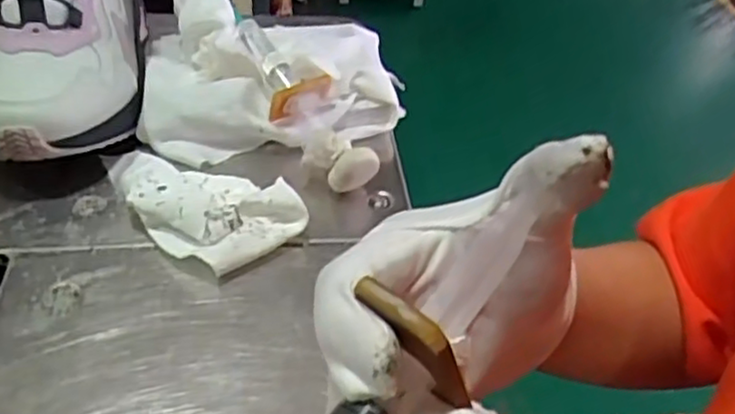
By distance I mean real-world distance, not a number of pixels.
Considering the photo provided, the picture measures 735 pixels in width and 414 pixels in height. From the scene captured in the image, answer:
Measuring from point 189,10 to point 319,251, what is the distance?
0.20 metres

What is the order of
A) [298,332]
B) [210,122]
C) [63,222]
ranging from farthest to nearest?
[210,122]
[63,222]
[298,332]

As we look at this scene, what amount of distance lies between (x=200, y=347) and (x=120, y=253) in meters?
0.09

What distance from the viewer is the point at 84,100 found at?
431 mm

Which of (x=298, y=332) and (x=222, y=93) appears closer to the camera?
(x=298, y=332)

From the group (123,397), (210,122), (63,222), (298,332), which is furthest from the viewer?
(210,122)

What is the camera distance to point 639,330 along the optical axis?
1.142 ft

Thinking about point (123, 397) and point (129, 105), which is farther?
point (129, 105)

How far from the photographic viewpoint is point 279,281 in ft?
1.31

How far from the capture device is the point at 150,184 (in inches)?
16.27

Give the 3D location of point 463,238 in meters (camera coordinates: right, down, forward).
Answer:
(0.031, 0.010, 0.233)

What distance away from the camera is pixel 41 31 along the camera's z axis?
0.44m

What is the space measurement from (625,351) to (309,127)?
0.25 m

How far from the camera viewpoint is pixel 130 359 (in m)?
0.35

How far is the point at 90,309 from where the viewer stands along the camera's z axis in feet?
1.22

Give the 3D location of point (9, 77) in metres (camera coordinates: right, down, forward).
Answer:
(-0.209, -0.075, 0.412)

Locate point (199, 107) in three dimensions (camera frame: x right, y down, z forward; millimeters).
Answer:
(-109, -65, 460)

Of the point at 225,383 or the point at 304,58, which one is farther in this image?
the point at 304,58

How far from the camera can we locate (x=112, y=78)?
0.46m

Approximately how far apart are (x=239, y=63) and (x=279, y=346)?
0.661ft

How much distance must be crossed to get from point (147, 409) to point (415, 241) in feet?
0.59

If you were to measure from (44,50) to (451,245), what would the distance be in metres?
0.33

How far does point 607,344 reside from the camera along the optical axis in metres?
0.34
